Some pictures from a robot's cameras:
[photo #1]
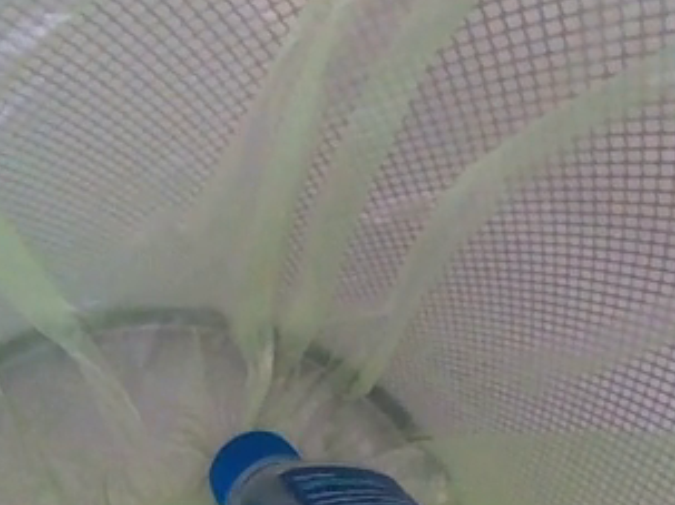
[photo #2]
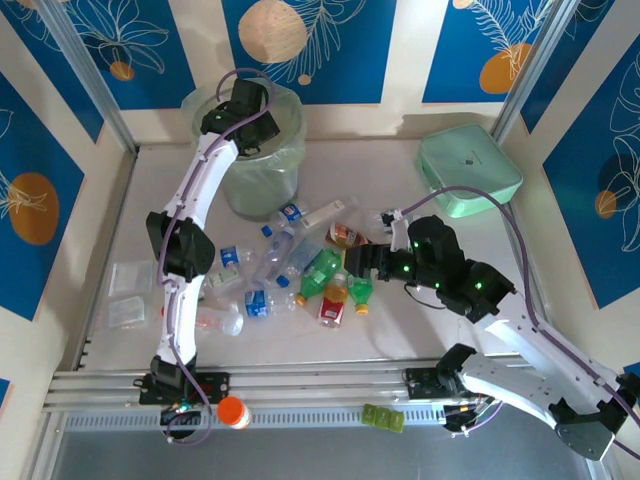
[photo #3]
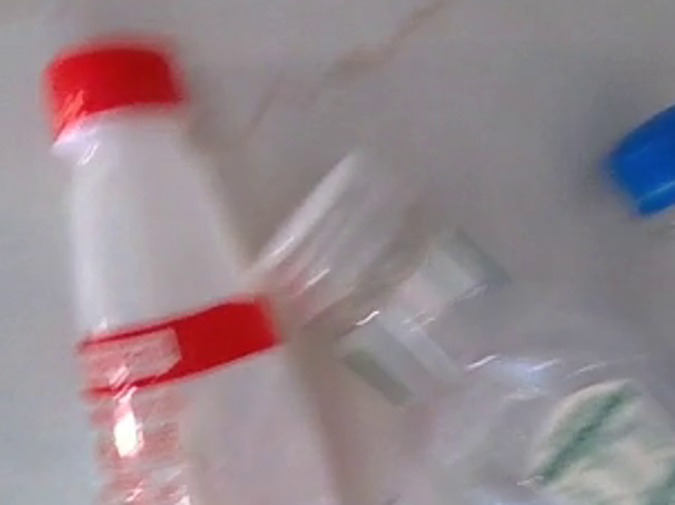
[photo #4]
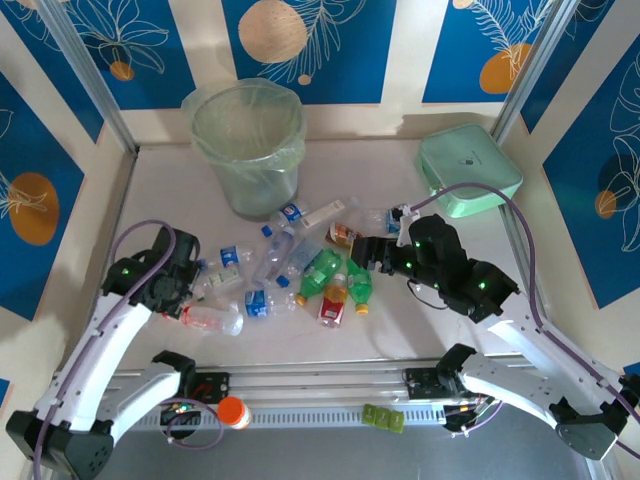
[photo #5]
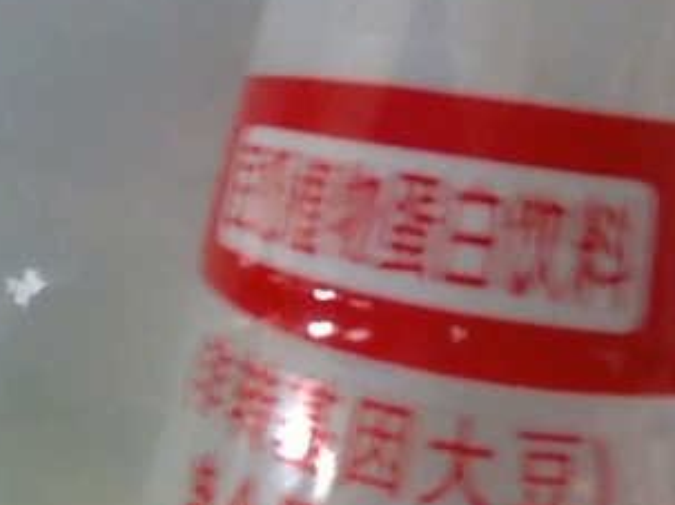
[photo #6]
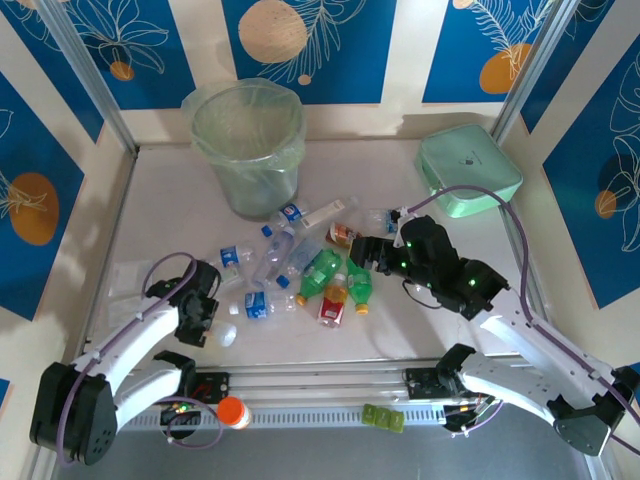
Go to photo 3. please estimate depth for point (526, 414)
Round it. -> It's about 20 cm away.
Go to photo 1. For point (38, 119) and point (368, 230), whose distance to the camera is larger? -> Point (368, 230) is the farther one.
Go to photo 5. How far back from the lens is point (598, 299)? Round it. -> That's 6 cm.
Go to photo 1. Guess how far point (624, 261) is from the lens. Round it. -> Looks like 17 cm.
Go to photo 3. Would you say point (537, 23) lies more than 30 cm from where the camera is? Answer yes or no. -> No
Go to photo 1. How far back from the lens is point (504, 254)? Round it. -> It's 19 cm away.
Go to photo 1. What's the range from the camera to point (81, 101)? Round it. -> Approximately 16 cm.
